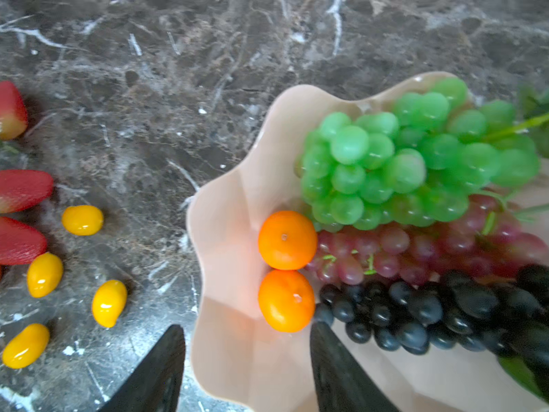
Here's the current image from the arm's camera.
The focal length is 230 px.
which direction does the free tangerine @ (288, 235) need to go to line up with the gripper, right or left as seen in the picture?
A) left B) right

A

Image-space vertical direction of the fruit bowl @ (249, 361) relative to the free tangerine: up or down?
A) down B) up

A

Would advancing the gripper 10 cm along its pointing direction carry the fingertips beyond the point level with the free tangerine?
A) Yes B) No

A

